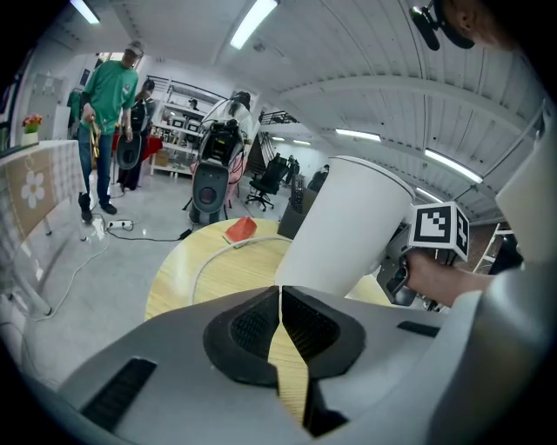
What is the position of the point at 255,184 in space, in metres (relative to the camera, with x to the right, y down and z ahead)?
(-0.466, -0.750, 2.529)

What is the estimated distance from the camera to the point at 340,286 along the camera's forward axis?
0.598 feet

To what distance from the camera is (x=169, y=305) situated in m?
0.12

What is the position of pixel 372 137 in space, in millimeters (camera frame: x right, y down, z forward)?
(2033, -1860, 2233)

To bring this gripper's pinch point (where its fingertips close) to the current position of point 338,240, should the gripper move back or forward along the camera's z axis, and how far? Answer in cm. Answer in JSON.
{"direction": "forward", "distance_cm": 5.7}

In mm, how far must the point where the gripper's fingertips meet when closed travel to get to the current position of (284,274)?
122

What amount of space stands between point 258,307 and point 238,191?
2825 millimetres

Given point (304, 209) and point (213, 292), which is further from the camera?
point (304, 209)

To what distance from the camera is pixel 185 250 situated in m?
0.21

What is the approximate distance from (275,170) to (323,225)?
9.034 feet

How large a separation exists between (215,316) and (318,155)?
5352mm

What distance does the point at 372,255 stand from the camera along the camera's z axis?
0.539 ft

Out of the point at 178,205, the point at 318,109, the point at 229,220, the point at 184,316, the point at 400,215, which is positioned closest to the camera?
the point at 184,316

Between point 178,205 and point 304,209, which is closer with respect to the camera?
point 304,209

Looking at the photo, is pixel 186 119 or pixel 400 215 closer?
pixel 400 215

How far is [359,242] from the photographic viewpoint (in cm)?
15.8

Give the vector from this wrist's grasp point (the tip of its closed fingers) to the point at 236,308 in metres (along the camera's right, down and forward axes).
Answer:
(-0.033, -0.002, -0.041)

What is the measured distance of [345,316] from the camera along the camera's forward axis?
58 mm

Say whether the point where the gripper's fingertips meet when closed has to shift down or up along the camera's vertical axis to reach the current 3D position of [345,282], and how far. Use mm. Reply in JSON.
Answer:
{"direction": "down", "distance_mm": 40}

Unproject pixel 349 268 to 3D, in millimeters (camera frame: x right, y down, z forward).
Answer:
(101, 66, 170)

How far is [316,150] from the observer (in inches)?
177.43

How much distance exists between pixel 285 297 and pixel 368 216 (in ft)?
0.44

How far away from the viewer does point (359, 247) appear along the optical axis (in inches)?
6.28

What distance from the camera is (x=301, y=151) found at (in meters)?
4.65

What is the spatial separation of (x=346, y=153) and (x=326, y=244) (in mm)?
5362

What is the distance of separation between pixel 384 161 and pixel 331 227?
17.850ft

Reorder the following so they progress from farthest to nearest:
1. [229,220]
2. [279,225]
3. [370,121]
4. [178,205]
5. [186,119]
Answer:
1. [370,121]
2. [186,119]
3. [178,205]
4. [279,225]
5. [229,220]
